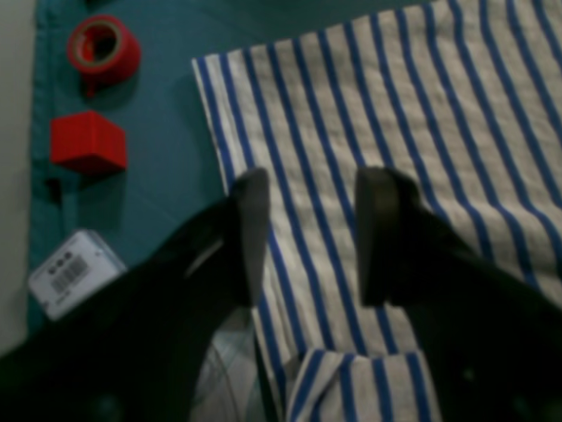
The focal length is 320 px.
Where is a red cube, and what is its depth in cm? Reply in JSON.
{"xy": [87, 142], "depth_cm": 20.5}
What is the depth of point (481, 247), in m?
0.192
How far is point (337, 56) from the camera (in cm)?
22.5
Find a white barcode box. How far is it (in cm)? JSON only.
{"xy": [73, 275], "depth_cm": 20.1}
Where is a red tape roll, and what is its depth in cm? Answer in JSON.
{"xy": [102, 49], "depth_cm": 25.3}
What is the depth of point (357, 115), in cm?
21.7
